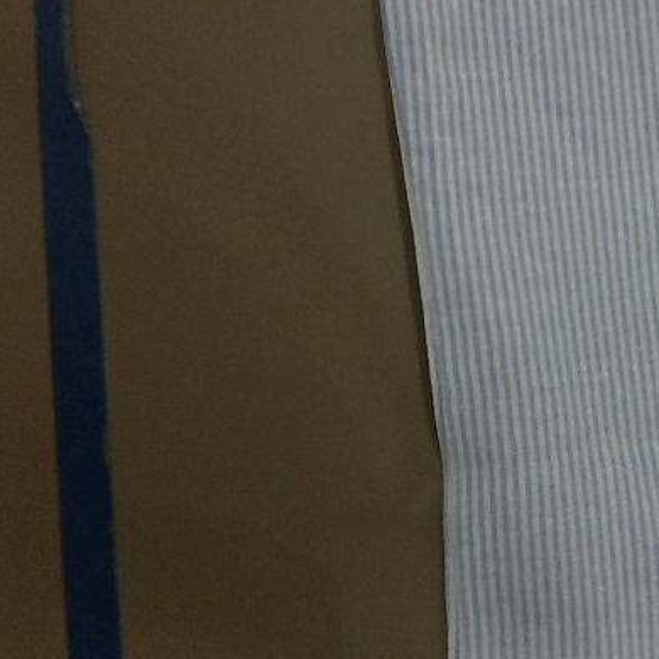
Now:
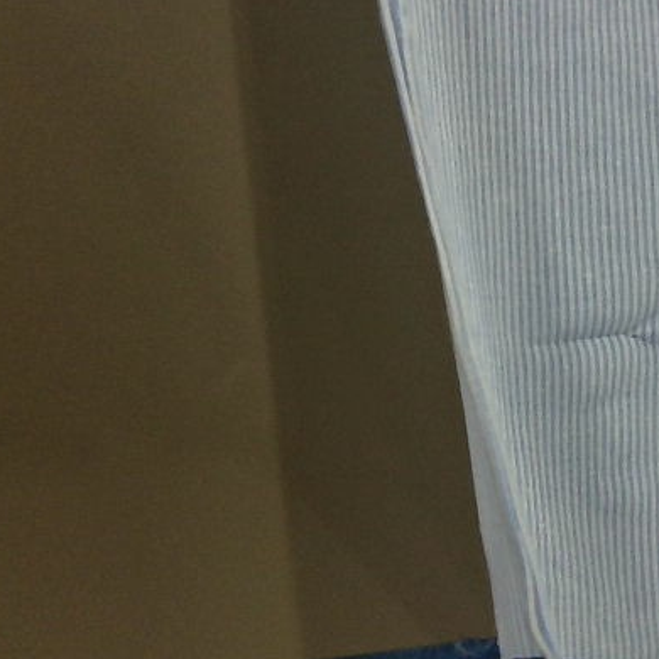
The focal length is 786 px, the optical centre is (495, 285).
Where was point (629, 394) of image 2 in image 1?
out of view
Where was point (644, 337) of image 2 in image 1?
out of view
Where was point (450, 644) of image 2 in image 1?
out of view
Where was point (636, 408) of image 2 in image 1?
out of view
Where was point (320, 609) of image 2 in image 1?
out of view
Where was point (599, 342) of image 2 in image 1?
out of view
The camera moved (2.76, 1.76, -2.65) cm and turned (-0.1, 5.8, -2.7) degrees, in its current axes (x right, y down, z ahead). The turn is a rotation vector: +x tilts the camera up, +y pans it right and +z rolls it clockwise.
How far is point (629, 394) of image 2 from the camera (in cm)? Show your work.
In image 1: out of view, so can't triangulate
Depth by eye ≈ 21.8 cm
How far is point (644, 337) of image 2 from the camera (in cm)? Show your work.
In image 1: out of view, so can't triangulate
Depth by eye ≈ 21.9 cm
